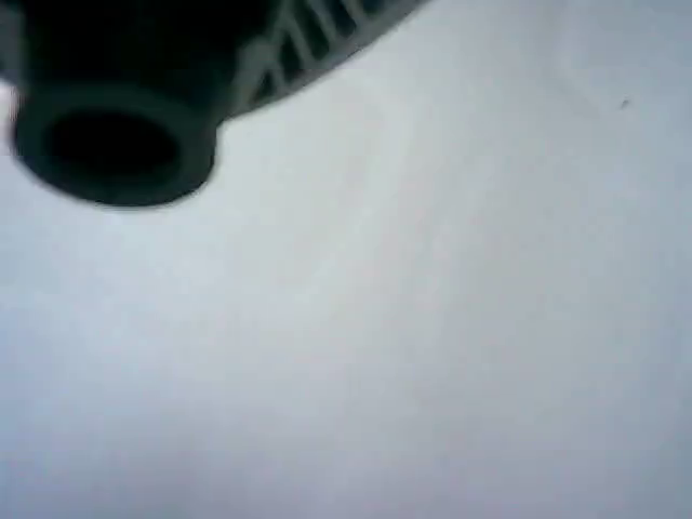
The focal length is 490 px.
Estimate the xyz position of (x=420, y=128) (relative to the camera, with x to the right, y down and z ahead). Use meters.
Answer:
(0.025, -0.054, 0.199)

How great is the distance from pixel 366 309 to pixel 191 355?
8.2 cm

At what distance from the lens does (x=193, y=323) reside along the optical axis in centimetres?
21.8

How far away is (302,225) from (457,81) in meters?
0.09

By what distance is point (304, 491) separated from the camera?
23.6 centimetres

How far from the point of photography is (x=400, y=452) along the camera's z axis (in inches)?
9.10

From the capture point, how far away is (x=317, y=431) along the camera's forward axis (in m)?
0.23

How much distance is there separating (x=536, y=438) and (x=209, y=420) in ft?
0.50

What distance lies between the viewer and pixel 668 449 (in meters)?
0.23

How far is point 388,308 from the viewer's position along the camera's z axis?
216mm

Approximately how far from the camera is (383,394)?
225 mm

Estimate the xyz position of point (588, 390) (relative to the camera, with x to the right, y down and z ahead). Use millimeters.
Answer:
(105, 60, 223)

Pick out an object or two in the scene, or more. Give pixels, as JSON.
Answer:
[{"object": "black sleeve", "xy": [114, 146]}]

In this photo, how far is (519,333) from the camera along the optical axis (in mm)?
218

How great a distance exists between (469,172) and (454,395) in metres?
0.10
